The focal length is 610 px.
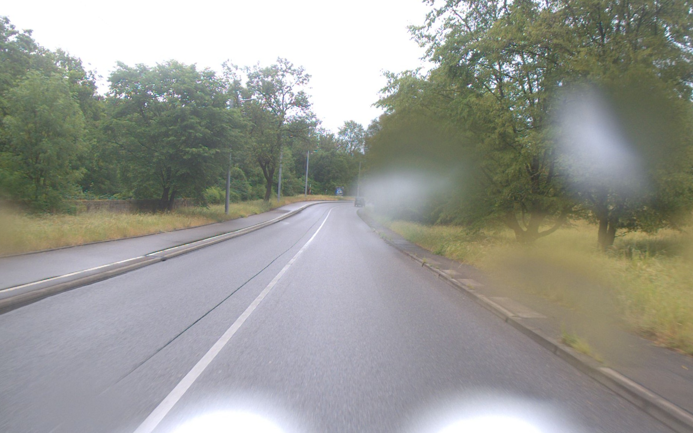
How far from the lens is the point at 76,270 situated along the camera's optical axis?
13.5 meters

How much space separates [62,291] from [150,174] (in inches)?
1105

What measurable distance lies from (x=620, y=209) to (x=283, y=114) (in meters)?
50.0

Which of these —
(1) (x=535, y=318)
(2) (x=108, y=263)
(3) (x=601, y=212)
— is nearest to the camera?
(1) (x=535, y=318)

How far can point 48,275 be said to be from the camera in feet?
40.3

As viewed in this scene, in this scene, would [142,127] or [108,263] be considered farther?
[142,127]

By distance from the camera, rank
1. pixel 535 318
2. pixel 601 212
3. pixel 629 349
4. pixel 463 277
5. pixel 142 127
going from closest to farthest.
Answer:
1. pixel 629 349
2. pixel 535 318
3. pixel 463 277
4. pixel 601 212
5. pixel 142 127

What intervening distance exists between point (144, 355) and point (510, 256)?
9.33m

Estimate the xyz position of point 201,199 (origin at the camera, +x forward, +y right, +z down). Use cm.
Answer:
(4578, -1090, -124)

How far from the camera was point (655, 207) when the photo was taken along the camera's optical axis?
797 inches

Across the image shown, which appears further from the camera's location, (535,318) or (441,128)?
(441,128)

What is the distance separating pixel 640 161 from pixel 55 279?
16545mm

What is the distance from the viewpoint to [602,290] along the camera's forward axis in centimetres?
957

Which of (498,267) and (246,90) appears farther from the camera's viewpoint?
(246,90)

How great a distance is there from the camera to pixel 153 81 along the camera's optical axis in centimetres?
3876

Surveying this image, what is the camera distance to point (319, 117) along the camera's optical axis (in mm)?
68817

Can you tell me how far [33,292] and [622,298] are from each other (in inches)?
370

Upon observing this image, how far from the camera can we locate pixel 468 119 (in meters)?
23.5

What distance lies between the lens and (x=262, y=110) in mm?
65416

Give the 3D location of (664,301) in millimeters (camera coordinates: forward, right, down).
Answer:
(7600, 4001, 1022)

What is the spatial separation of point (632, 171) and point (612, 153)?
2.18 metres

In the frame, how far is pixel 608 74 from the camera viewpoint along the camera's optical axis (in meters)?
18.2

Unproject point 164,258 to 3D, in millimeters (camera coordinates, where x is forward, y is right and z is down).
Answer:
(17374, -5192, 1139)
